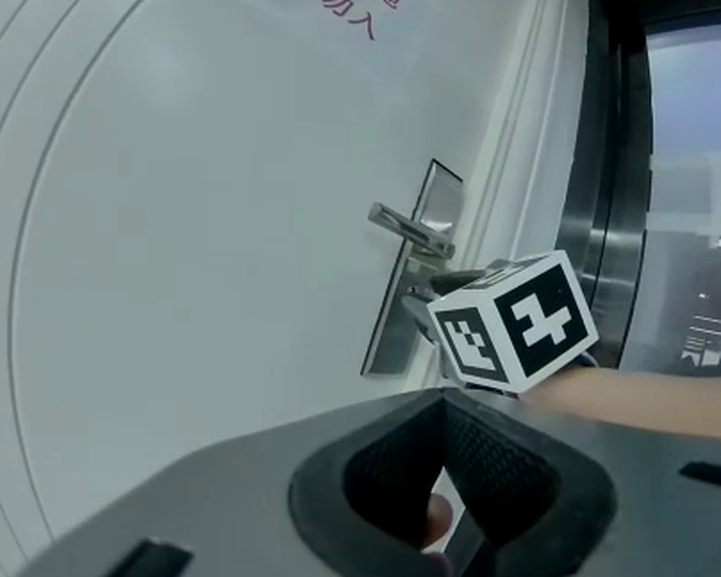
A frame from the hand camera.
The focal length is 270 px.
Please report the distance between the lens and the surface at column 318, row 163. Write numbers in words.
=> Twelve inches.
What's the z-distance of the surface at column 290, row 247 from the camera? Write numbers in words.
=> Twelve inches.
Of the surface at column 206, row 243 and the surface at column 555, row 352, which sits deeper in the scene?
=> The surface at column 206, row 243.
I'd like the distance from the camera to the surface at column 352, row 284. Write numbers in words.
=> Fourteen inches.
Next: depth of the surface at column 591, row 97 minus depth of the surface at column 484, row 234. Write numbers in words.
=> Three inches.
